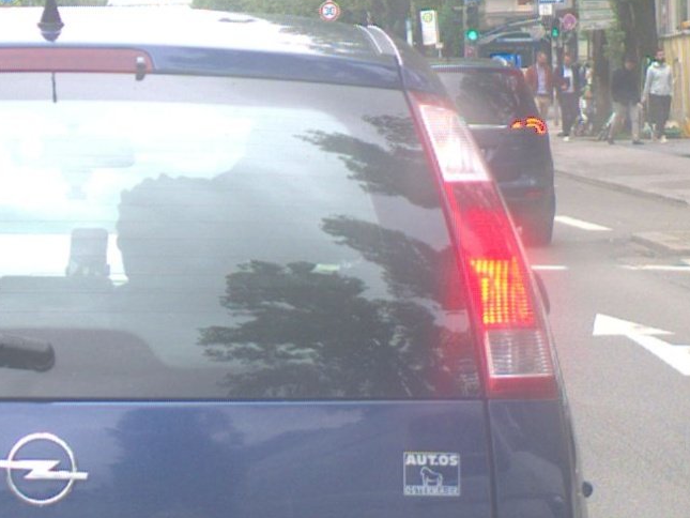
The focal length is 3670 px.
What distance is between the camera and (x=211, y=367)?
5.42 m

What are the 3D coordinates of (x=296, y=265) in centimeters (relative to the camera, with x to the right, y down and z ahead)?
(-7, 1, 554)

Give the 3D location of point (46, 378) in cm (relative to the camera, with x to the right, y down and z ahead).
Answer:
(-41, 16, 498)

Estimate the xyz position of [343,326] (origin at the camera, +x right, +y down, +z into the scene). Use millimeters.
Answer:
(-1, 100, 5456)

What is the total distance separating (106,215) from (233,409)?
1804 mm

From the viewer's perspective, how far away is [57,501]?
4.94 meters

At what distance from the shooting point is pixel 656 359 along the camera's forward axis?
777 inches

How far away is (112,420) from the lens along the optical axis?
16.4 ft

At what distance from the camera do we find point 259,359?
5399 millimetres

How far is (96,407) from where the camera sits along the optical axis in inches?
197

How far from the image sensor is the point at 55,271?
517cm

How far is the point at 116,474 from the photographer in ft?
16.2

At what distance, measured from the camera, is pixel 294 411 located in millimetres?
5095
